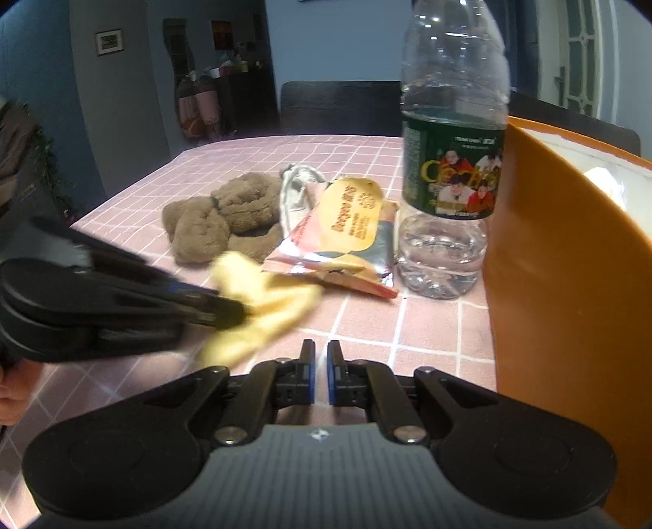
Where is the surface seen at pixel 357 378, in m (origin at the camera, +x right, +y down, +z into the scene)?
(0.012, 0.036, 0.102)

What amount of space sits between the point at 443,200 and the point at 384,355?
95 millimetres

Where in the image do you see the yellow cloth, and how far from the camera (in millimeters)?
(265, 301), 184 millimeters

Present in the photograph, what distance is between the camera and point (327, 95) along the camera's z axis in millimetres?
623

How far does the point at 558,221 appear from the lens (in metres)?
0.093

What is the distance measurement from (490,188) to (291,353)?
151 millimetres

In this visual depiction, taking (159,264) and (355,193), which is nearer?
(355,193)

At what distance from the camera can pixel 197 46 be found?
7.500ft

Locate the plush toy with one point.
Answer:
[228, 216]

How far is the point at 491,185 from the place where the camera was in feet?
0.493

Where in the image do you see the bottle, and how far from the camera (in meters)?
[452,171], 0.146 meters

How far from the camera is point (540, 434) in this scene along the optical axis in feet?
0.152

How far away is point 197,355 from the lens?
0.583 feet

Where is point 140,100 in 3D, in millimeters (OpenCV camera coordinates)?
(-1548, -1489, 1946)

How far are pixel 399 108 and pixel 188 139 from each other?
263.7cm

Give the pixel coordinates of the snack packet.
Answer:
[346, 232]

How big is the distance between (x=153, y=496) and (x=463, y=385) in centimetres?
8.0

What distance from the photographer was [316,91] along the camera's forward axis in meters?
0.629

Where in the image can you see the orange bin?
(550, 285)

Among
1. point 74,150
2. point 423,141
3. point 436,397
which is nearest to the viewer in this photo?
point 436,397

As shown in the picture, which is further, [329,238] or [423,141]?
[329,238]

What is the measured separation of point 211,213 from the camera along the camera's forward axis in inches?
9.84
